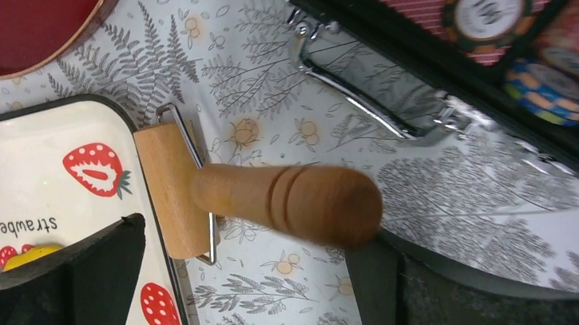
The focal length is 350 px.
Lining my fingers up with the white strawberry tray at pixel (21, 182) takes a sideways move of 0.209 meters to the left.
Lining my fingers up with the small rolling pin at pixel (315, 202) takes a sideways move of 0.025 meters to the right.
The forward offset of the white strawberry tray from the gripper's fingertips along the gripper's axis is 0.121 meters.
